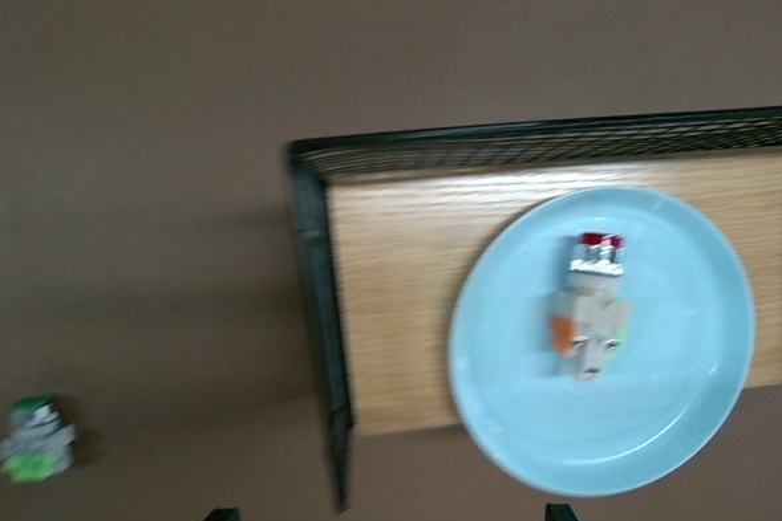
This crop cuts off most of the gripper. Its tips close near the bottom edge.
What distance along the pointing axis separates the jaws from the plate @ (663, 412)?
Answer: 0.171 meters
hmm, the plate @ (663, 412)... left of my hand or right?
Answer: right
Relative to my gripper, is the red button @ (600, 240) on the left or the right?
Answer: right
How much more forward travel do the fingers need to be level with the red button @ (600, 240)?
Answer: 0.148 meters
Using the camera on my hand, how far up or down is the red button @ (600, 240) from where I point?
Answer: up: 0.099 meters
